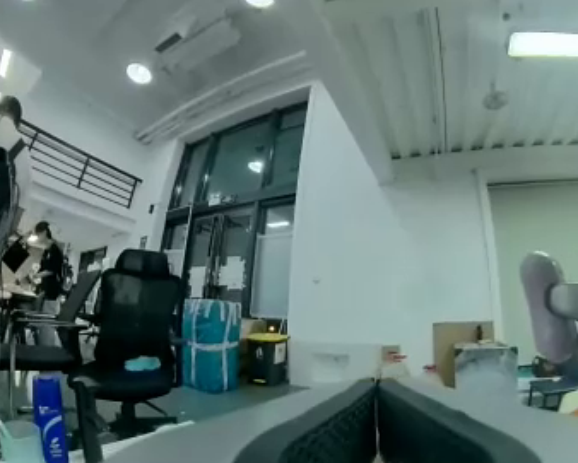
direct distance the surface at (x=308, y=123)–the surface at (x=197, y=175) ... 279.2 cm
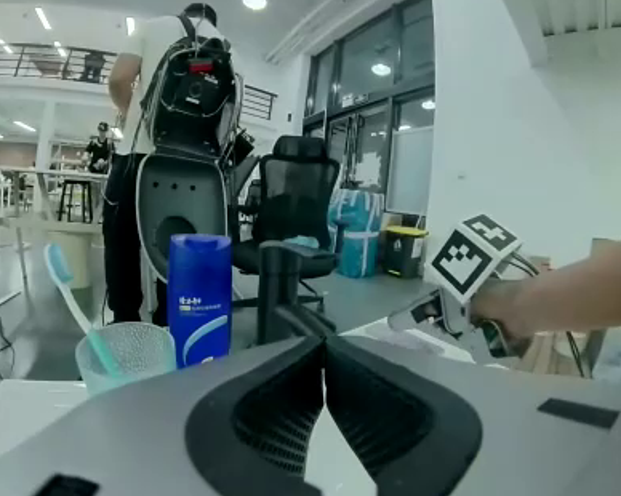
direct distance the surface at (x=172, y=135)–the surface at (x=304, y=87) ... 523.7 cm
